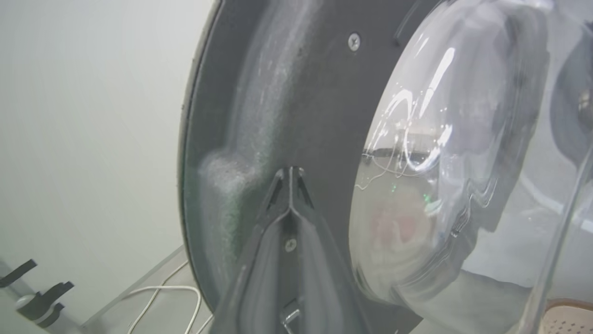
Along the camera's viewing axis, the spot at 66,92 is fifty-four centimetres out.
